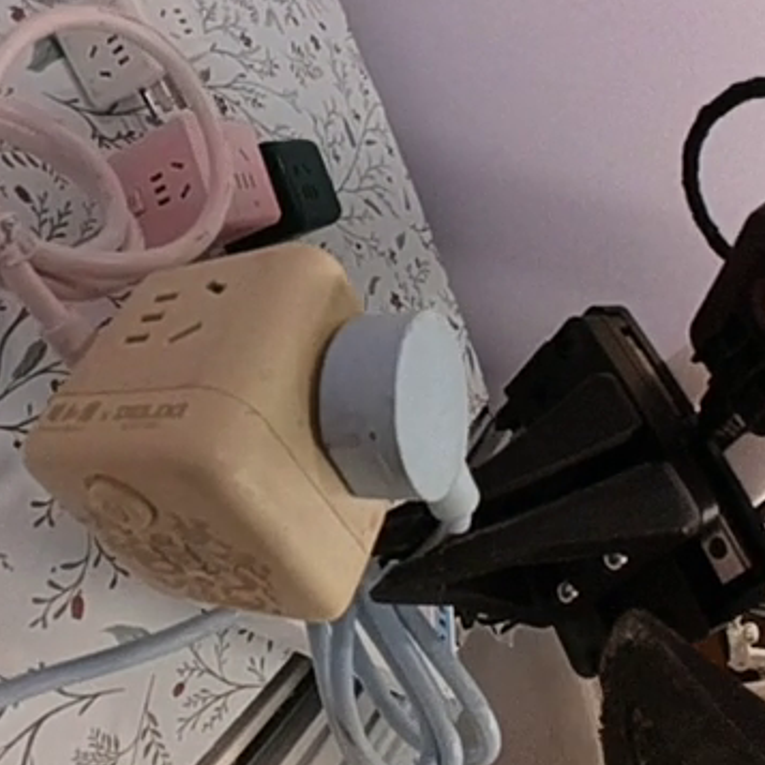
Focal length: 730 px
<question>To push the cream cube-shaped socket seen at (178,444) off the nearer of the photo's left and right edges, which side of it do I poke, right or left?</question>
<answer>right</answer>
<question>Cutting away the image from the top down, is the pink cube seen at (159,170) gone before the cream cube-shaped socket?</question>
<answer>yes</answer>
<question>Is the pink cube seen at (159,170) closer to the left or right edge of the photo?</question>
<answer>left</answer>
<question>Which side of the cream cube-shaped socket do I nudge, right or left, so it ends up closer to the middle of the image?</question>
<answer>left</answer>
